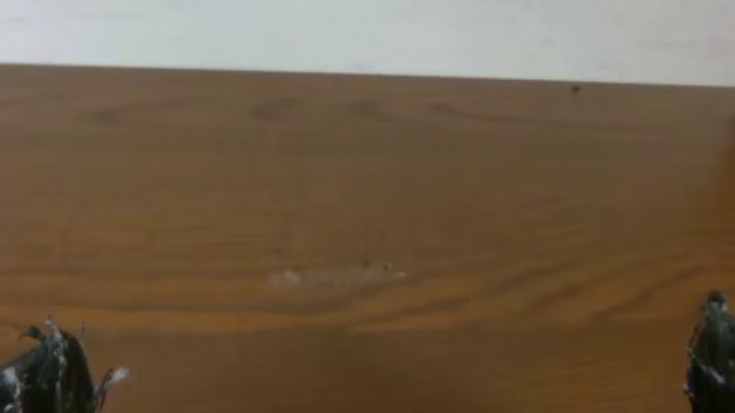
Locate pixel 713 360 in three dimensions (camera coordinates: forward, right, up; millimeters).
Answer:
(86, 49, -22)

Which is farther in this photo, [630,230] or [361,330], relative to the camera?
[630,230]

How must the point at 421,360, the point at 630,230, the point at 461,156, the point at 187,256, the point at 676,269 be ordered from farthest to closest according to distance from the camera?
the point at 461,156
the point at 630,230
the point at 676,269
the point at 187,256
the point at 421,360

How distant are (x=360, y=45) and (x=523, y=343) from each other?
1.201ft

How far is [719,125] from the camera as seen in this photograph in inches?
23.82

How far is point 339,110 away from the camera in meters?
0.549

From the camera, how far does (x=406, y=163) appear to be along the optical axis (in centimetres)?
48.5

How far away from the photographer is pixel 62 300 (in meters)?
0.332

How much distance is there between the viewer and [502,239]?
41.2cm

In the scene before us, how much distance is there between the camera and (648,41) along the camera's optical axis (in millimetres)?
639

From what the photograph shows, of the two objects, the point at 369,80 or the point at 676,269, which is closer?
the point at 676,269

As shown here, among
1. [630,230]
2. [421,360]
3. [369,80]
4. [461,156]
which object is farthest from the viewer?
[369,80]

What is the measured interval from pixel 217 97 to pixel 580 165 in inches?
12.97

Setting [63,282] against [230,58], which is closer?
[63,282]

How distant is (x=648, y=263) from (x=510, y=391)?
16.2cm

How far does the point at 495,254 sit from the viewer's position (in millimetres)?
398

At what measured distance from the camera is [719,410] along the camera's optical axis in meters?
0.081

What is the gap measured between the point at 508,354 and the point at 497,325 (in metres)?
0.022

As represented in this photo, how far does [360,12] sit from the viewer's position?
58.0 cm

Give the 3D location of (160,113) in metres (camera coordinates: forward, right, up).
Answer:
(0.514, -0.178, 0.080)

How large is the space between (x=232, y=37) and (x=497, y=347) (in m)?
0.399

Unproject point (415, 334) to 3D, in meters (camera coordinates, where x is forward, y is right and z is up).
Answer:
(0.336, 0.027, -0.070)

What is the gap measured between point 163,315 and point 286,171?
0.161 m
